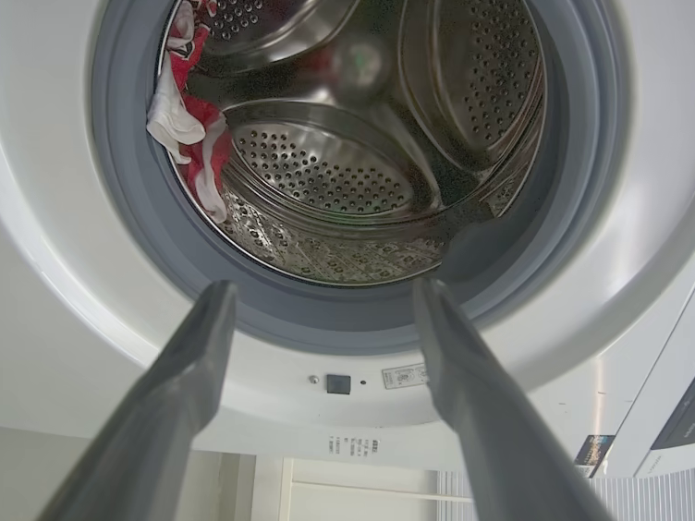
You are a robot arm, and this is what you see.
<question>What distance is the point at (688, 232) from the camera at?
[1] 304 mm
[2] 548 mm</question>
<answer>1</answer>
<question>which is nearer, the point at (61, 455) or the point at (88, 379)
[1] the point at (61, 455)
[2] the point at (88, 379)</question>
<answer>2</answer>
<question>Can you estimate how far the point at (457, 24) is from the point at (88, 379)?
[1] 981 mm
[2] 373 mm
[3] 605 mm</question>
<answer>3</answer>
